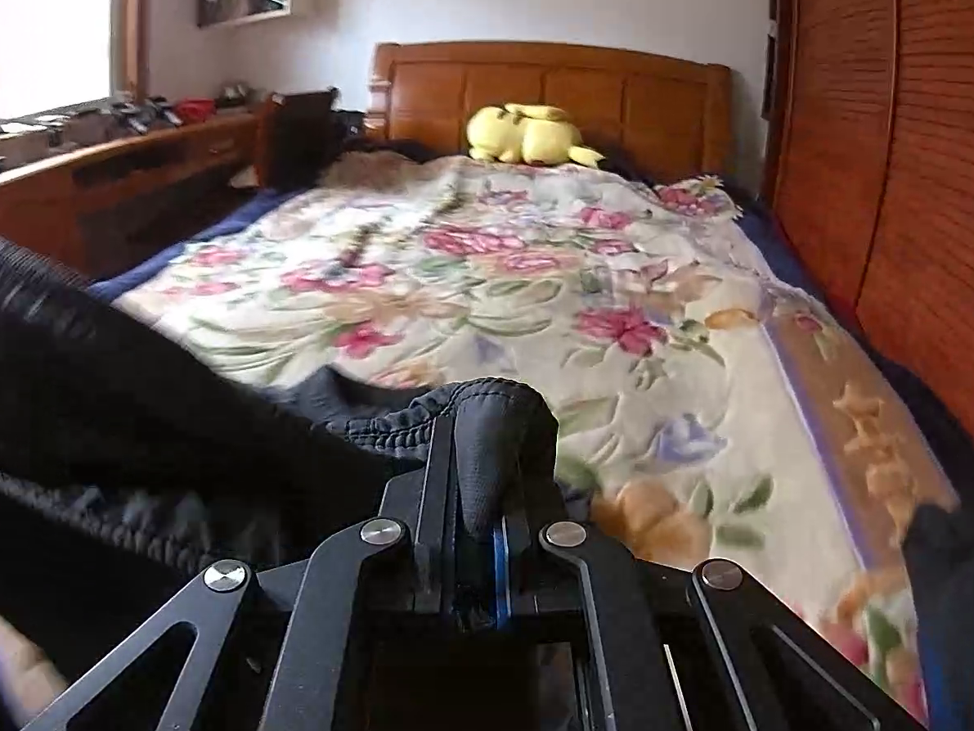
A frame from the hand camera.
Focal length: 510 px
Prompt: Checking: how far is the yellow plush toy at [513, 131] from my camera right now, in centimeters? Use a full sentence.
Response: Measured from the camera, the yellow plush toy at [513, 131] is 155.3 cm away.

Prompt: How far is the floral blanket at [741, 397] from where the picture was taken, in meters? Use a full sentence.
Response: In camera coordinates, the floral blanket at [741, 397] has a depth of 0.529 m.

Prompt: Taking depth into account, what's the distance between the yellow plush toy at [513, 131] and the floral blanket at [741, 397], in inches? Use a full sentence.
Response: The estimated distance from the floral blanket at [741, 397] to the yellow plush toy at [513, 131] is 48.4 in.

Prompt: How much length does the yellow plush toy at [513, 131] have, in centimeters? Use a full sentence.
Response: Taking its longest dimension, the yellow plush toy at [513, 131] measures about 37.2 cm.

